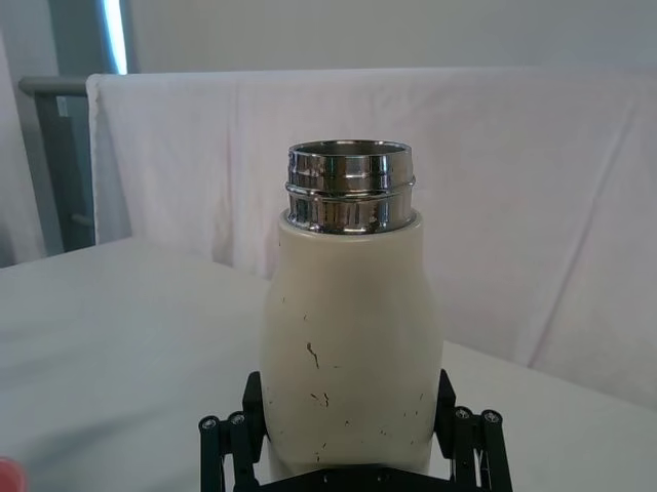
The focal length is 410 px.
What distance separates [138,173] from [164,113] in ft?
0.536

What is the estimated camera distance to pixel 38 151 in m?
1.045

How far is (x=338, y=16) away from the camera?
793 mm

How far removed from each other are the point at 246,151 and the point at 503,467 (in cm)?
61.8

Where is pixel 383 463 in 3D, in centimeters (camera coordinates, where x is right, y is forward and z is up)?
(1.8, 14.1, -7.5)

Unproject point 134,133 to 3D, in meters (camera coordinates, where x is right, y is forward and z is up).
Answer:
(-0.403, 0.821, 0.243)

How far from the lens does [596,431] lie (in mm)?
350

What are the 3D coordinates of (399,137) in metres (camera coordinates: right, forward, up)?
(0.086, 0.513, 0.146)

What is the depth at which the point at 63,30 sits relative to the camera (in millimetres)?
1058

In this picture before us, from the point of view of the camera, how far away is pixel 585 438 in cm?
34.1

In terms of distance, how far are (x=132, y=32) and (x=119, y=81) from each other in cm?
45.4

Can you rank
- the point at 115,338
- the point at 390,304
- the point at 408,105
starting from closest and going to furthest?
the point at 390,304
the point at 115,338
the point at 408,105

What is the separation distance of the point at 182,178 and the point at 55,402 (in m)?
0.507

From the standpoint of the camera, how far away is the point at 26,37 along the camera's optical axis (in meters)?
0.997

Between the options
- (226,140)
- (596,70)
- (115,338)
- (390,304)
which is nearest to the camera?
(390,304)

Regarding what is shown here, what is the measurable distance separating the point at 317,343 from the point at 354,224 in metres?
0.040

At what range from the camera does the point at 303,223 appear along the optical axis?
12.7 centimetres

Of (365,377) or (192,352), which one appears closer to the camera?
(365,377)

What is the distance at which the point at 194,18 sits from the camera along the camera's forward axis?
1005mm

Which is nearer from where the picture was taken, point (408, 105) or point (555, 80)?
point (555, 80)

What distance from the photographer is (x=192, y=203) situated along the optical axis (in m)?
0.776

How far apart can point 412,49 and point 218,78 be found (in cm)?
34.9

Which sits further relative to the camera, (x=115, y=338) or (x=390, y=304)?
(x=115, y=338)
